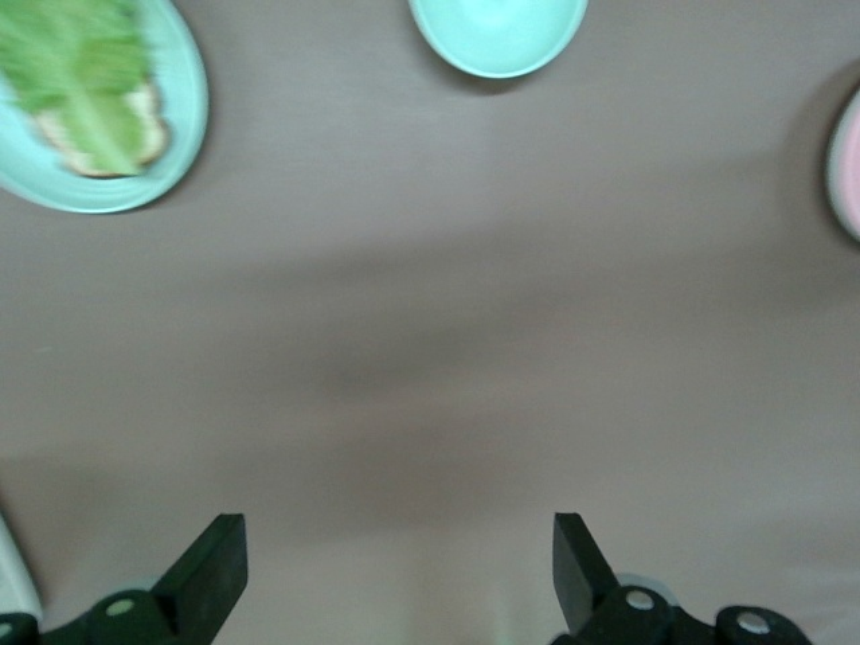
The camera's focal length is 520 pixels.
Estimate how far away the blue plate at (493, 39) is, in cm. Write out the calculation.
Real size ≈ 12.0 cm
Edge pixels: (425, 38), (571, 38)
Size in pixels = 571 - 425 = 146 px
Depth = focal length * real size / size in pixels = 520 * 12.0 / 146 = 42.7 cm
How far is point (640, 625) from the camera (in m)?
0.10
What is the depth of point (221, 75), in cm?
43.9
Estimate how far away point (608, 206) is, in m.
0.50
